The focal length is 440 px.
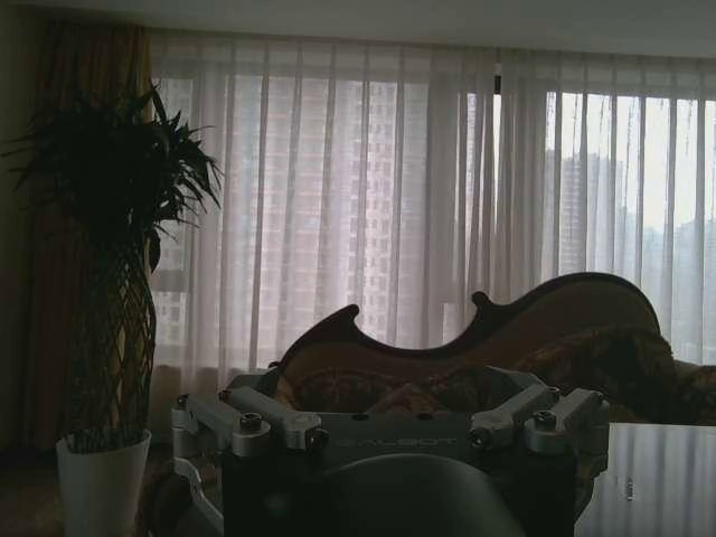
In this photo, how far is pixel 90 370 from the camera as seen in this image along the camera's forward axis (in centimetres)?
164.0

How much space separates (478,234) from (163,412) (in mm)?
1944

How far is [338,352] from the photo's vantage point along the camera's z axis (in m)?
1.801

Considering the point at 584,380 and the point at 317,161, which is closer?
the point at 584,380

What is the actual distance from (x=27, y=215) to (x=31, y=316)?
51.2 centimetres

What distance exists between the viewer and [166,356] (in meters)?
2.436

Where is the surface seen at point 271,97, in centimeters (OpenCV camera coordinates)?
(-48.3, -97.8, 244.2)

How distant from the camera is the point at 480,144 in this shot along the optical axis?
97.99 inches

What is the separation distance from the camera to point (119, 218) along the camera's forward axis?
1.664 m

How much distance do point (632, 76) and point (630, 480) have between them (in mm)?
2787

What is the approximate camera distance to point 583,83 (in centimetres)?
252.4

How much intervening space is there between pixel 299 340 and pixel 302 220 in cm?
81.4

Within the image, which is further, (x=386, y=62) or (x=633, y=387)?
(x=386, y=62)

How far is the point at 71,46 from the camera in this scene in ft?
7.382

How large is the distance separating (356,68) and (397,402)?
1.848 metres

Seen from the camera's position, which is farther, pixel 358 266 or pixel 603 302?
pixel 358 266

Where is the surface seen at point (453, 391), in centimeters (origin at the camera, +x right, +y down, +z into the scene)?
(35.5, 43.7, 163.5)

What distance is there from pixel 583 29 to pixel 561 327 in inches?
57.24

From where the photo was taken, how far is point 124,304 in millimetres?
1735

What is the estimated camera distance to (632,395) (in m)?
1.562

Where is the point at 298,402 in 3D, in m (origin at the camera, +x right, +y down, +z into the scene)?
(-0.215, 0.459, 1.570)
